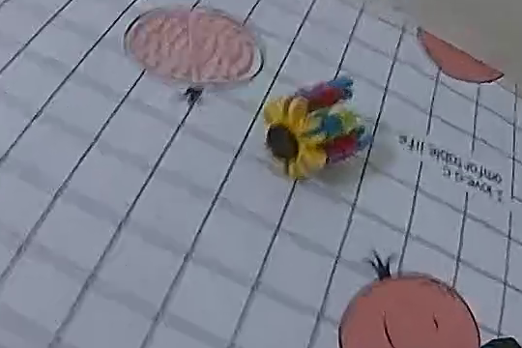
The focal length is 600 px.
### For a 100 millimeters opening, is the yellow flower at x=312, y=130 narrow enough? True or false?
True.

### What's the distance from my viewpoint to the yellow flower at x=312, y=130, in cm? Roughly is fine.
24 centimeters.

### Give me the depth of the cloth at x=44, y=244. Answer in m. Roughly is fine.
0.22 meters.

